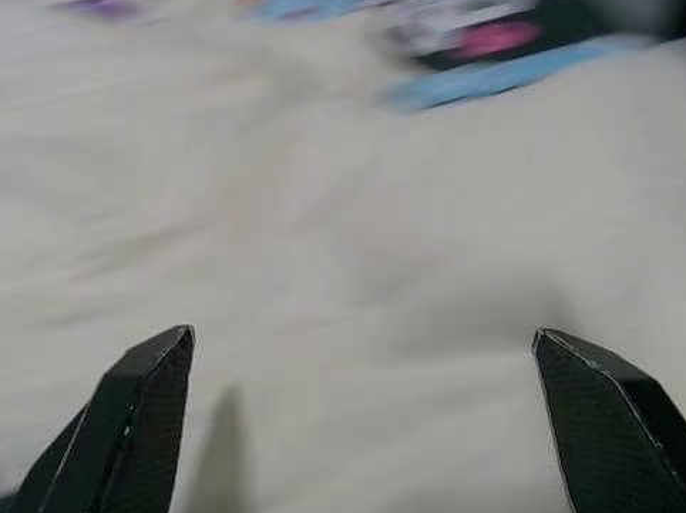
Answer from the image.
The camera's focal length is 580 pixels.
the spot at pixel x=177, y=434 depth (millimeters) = 94
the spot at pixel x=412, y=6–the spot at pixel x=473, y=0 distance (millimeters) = 42
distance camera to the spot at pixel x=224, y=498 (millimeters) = 138
